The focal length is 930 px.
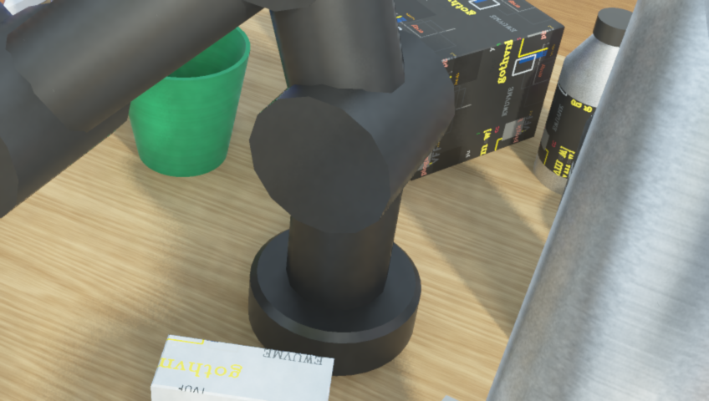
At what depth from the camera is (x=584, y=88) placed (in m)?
0.615

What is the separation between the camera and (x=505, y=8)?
2.197 feet

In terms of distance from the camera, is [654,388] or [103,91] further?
[103,91]

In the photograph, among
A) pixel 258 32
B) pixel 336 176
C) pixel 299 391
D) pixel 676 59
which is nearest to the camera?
pixel 676 59

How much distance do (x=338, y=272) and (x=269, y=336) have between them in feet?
0.188

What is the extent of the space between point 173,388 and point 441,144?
320mm

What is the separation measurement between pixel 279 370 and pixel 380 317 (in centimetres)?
11.2

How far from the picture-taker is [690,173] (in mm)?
264

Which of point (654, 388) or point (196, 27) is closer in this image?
point (654, 388)

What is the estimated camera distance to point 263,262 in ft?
1.742

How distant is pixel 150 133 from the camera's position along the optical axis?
2.007 feet

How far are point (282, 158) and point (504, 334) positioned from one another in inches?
7.69

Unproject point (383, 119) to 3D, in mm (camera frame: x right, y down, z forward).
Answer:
(13, -37, 421)

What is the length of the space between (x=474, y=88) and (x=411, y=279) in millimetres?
170

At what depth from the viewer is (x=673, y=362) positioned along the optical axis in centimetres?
27.3

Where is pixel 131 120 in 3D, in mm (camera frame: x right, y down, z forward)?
(-149, -54, 622)

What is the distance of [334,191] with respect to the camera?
44.0 cm

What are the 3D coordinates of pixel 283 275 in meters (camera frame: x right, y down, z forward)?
(-0.040, 0.042, 0.525)

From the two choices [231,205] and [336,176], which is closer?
[336,176]

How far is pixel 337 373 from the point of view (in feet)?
1.675

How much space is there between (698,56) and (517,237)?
0.370 meters

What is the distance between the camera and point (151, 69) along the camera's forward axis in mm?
419

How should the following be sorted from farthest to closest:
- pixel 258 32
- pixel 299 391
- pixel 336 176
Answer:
pixel 258 32, pixel 336 176, pixel 299 391
